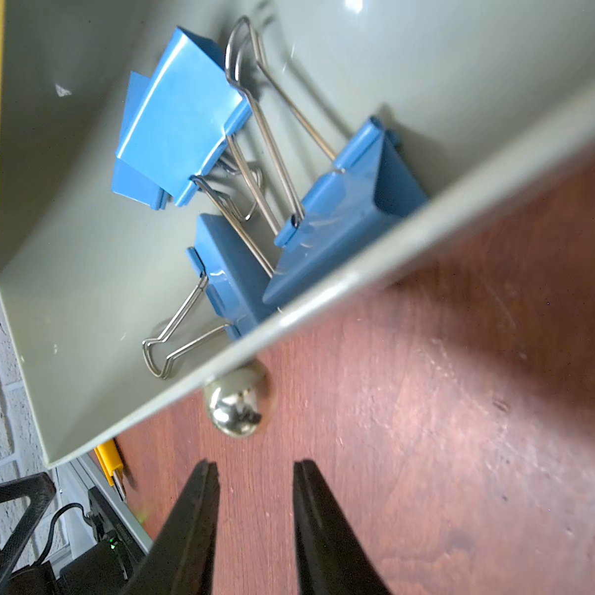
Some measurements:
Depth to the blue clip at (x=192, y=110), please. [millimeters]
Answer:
116 mm
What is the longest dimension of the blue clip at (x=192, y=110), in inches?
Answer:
1.9 in
